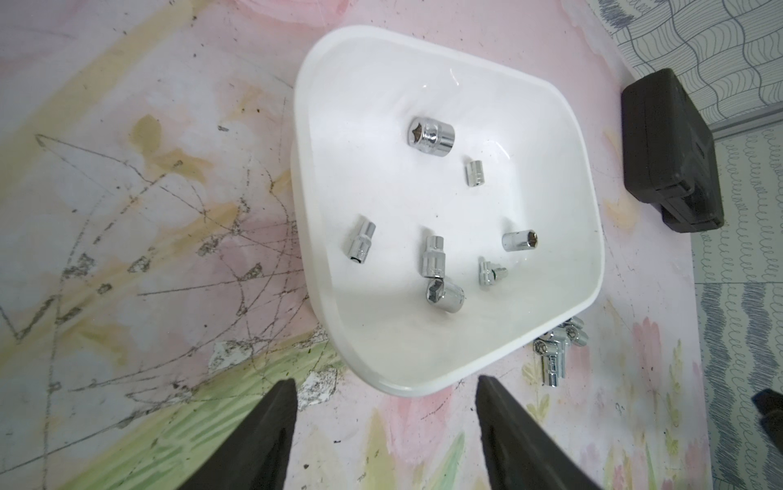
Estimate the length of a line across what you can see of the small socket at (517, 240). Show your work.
True size ≈ 3.1 cm
Edges: (502, 242), (537, 239)
Size in the image = √((537 − 502)² + (242 − 239)²) = 35 px
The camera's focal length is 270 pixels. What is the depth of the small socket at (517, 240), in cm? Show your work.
Depth = focal length × true size ÷ size in the image = 270 × 3.1 ÷ 35 = 23.9 cm
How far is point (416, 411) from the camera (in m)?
0.195
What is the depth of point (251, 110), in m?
0.164
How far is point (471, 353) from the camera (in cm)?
14.7
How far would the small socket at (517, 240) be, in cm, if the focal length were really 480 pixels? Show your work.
Depth = focal length × true size ÷ size in the image = 480 × 3.1 ÷ 35 = 42.5 cm
